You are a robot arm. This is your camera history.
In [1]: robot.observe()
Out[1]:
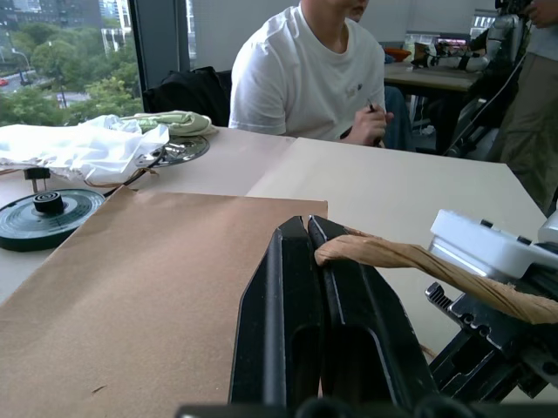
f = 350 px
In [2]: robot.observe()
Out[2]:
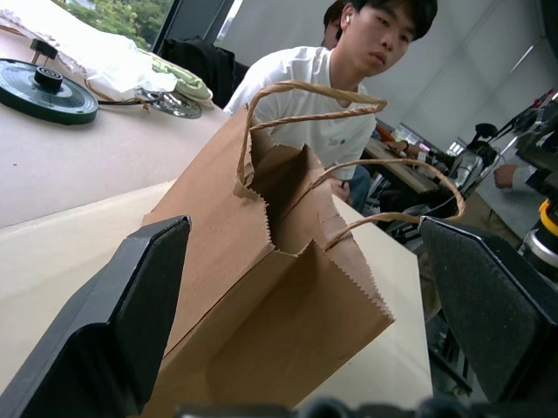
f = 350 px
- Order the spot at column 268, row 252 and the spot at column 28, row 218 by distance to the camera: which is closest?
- the spot at column 268, row 252
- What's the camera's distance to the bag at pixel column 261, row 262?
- 12.8 cm
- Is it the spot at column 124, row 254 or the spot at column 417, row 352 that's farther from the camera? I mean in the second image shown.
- the spot at column 417, row 352
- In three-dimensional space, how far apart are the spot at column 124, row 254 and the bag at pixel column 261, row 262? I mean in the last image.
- 6.1 cm
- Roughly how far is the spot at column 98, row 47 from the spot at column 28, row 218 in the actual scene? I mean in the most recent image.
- 35.0 cm
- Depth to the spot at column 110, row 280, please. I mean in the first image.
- 16.1 cm
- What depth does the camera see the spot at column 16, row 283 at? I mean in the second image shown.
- 21.2 cm
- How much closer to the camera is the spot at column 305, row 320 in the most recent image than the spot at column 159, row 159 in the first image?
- 37.9 cm
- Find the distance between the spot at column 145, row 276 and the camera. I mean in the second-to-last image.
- 16.2 cm
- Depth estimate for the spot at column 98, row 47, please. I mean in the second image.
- 49.4 cm
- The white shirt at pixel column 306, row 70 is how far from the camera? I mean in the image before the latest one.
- 80.5 cm
